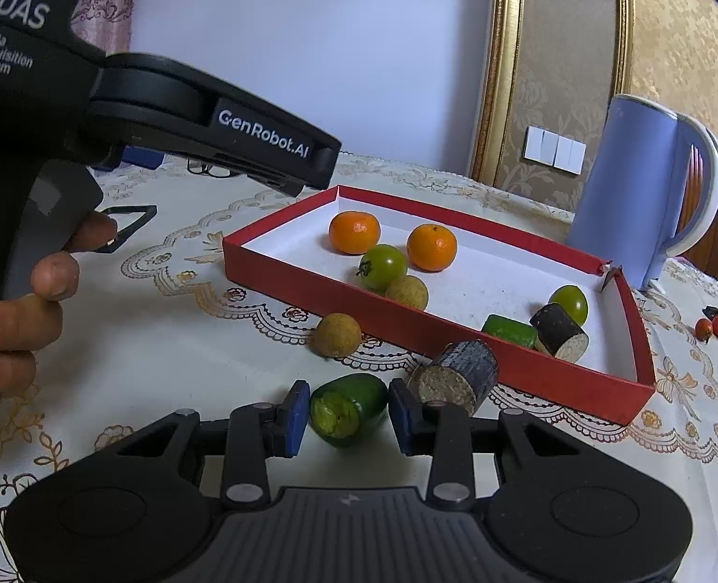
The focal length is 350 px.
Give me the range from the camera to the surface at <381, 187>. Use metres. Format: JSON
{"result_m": 0.505}

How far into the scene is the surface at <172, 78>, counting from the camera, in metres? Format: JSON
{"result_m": 0.068}

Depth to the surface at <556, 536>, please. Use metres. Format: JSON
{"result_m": 0.039}

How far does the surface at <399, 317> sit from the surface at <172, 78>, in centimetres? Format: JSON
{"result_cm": 16.3}

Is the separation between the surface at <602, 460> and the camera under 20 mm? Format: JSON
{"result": false}

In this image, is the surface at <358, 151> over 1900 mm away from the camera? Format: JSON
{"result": false}

